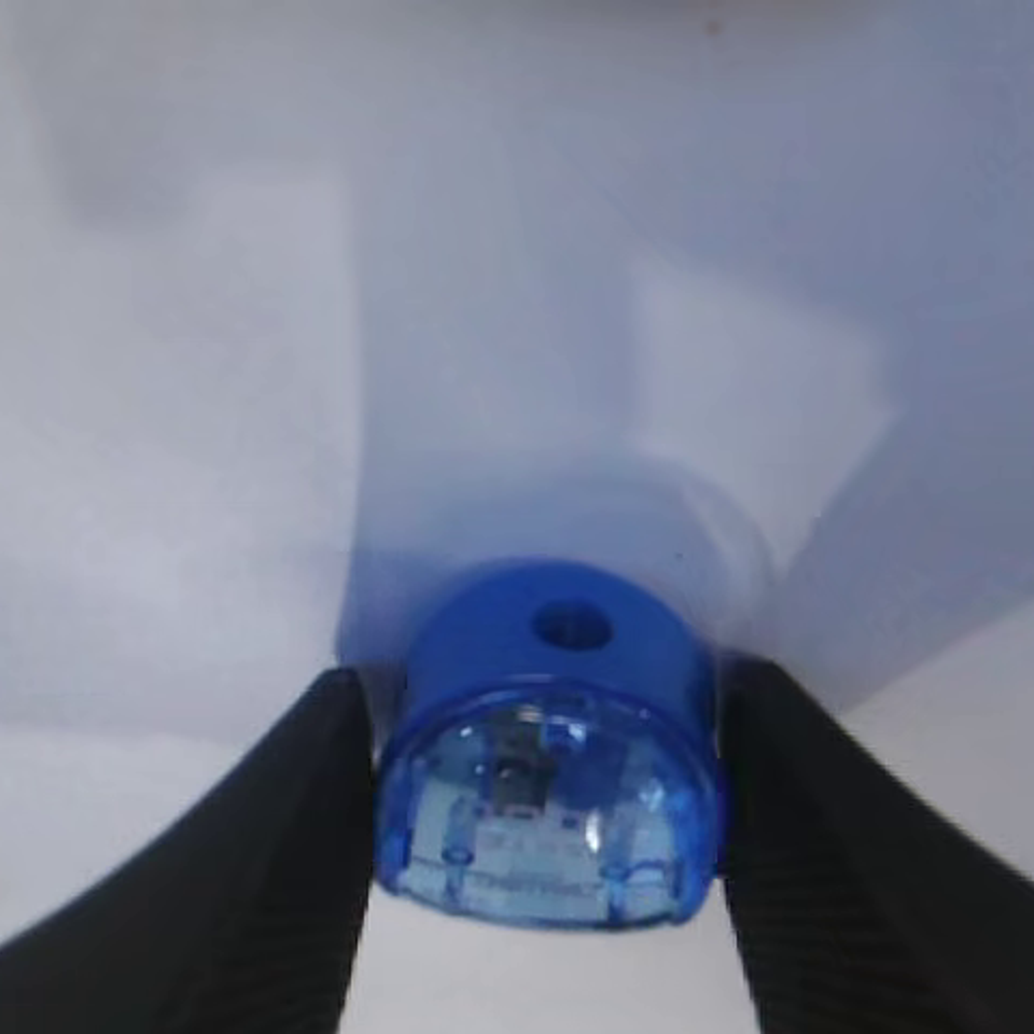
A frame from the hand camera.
Operator: Would a ruler show the blue pencil sharpener as wider than 8 cm?
[A] No [B] Yes
Robot: A
